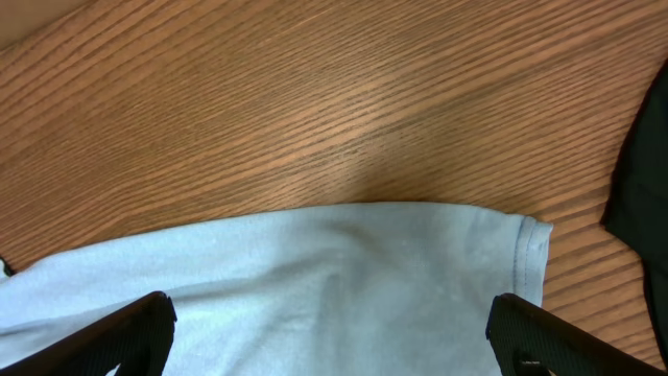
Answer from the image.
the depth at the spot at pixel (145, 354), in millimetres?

82 mm, roughly.

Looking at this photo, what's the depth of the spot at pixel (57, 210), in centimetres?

The depth is 25.3 cm.

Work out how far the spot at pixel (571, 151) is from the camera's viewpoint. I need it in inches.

It's about 8.1 in away.

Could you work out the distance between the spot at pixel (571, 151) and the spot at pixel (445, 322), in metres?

0.131 m or so.

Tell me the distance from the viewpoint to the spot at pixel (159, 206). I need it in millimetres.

I'd estimate 242 mm.

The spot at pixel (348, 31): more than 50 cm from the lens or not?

Nope.

